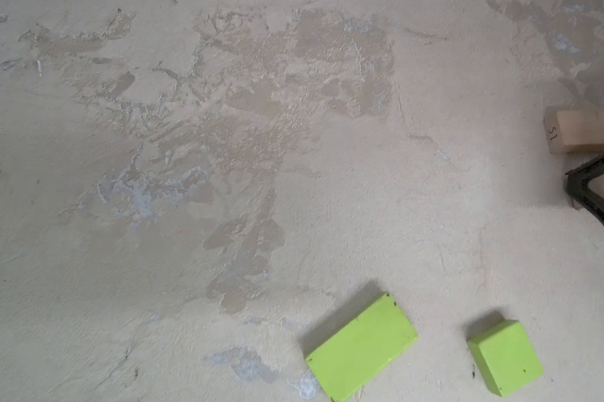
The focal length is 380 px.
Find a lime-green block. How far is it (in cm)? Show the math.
Pixel: (378, 335)
Opposite edges: (319, 383), (404, 315)
Apparent size = √((404 − 319)² + (383 − 315)²) = 109 px
Actual size ≈ 5.9 cm
Distance from the camera = focal length × actual size / apparent size = 380 × 5.9 / 109 = 20.6 cm
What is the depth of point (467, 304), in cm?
24.2
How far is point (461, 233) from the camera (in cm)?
25.4
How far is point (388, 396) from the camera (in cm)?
22.4
